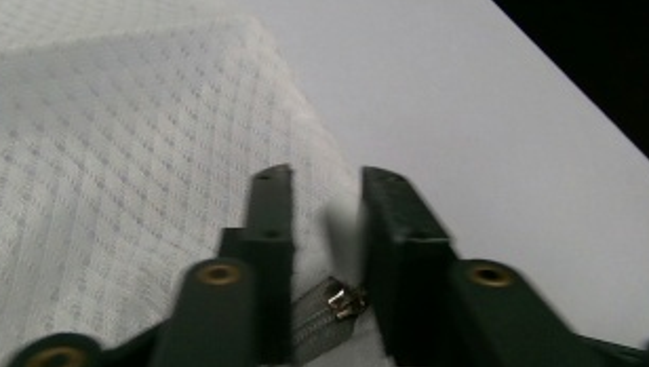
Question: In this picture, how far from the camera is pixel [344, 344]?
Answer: I'd estimate 146mm.

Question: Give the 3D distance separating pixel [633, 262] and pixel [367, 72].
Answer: Somewhere around 177mm.

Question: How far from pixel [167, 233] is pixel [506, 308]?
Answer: Close to 106mm.

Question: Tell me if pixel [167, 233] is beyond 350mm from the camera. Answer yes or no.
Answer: No

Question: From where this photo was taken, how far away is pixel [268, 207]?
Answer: The depth is 93mm.

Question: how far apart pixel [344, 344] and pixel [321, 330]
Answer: roughly 29mm

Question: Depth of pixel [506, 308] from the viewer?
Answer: Somewhere near 69mm.

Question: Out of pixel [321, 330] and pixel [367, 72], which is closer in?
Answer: Pixel [321, 330], I think.

